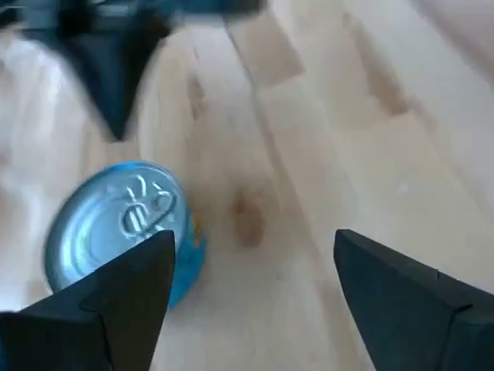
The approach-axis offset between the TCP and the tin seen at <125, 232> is 6 cm.
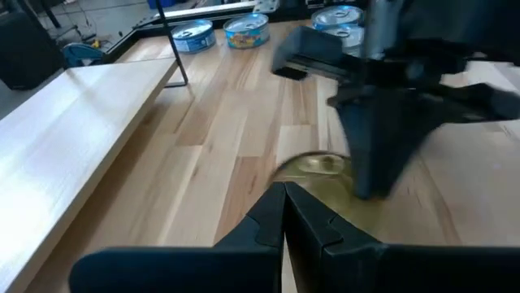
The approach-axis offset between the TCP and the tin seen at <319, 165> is 14 cm.
